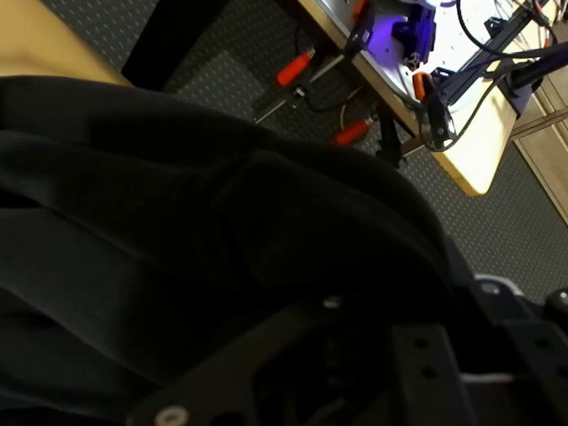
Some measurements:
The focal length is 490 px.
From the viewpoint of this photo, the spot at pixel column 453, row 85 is 68.4 cm away.
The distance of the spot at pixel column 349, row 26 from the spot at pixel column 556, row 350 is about 58.9 cm.
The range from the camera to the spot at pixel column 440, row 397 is 7.9 cm.
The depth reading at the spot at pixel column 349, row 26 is 61.9 cm.
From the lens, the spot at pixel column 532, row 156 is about 218.1 cm away.
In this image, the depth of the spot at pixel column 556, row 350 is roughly 9.1 cm.
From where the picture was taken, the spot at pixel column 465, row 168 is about 70.5 cm away.
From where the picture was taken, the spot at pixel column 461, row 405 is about 7.6 cm away.
